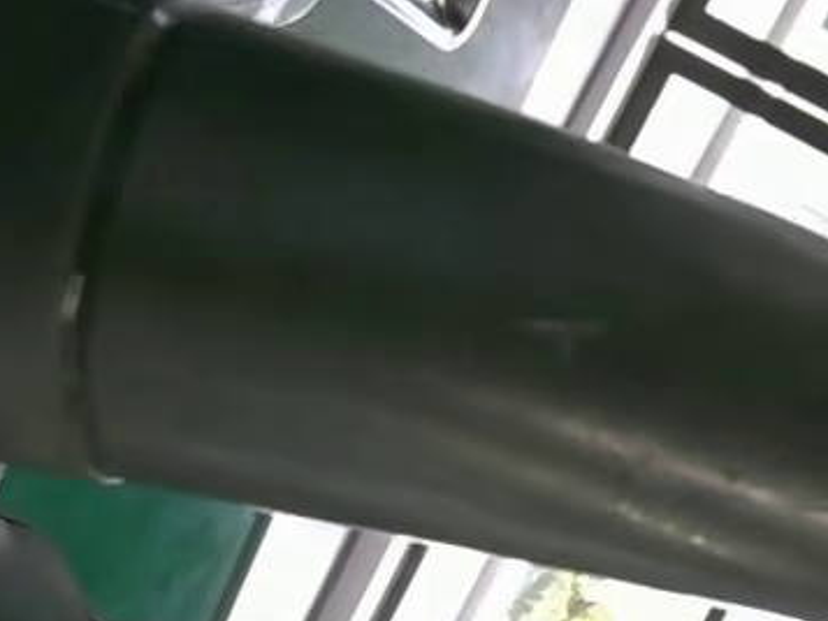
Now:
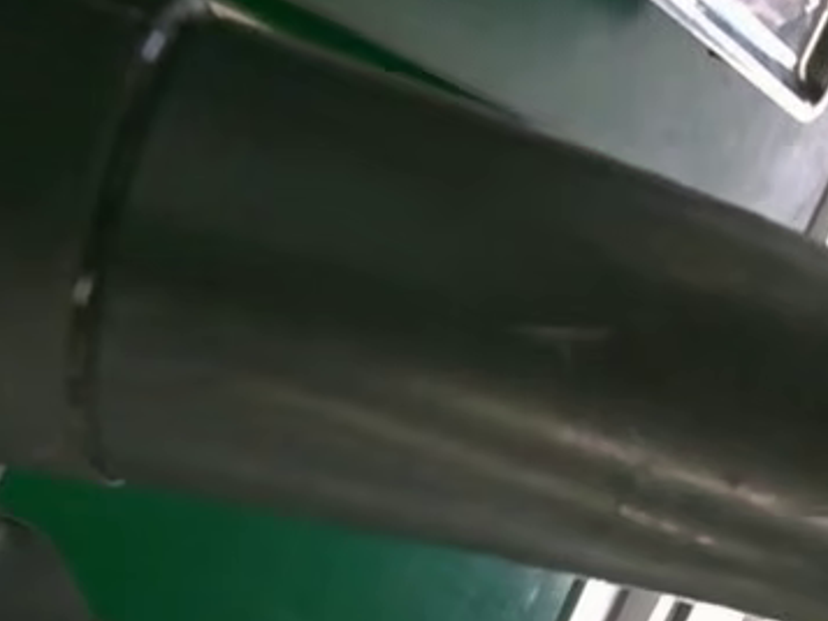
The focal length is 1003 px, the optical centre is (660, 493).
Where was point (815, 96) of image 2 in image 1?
[457, 23]
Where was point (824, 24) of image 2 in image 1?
out of view
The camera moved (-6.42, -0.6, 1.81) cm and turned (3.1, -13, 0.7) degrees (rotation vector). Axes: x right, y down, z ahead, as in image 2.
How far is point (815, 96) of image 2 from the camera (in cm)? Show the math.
In image 1: (457, 23)
Lens distortion: small
With the camera's turn undone = (457, 23) rotated by (-3.1, 13, -0.7) degrees = (684, 97)
Shift in x = 684 − 815 = -131 px
Pixels from centre = 684 − 660 = 24 px
Depth = (focal length × move right − pixels from centre × move ahead) ÷ shift = (1003 × (-6.42) − 24 × 1.81) ÷ (-131) = (-6439.26 − 43.44) ÷ (-131) = -6482.7 ÷ (-131) = 49.5 cm
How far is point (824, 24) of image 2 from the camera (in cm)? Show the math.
In image 1: out of view, so can't triangulate
Depth ≈ 48.1 cm
